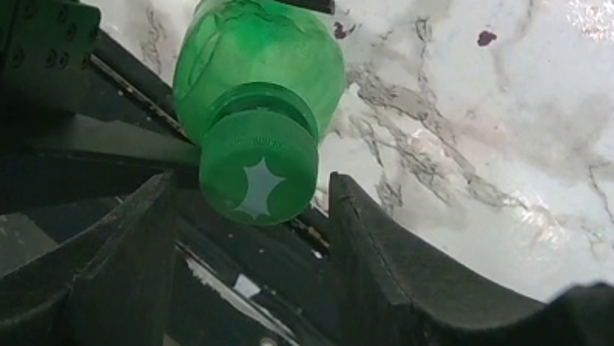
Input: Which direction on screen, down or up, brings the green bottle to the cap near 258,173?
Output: Down
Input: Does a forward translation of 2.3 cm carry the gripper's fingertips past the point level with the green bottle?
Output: No
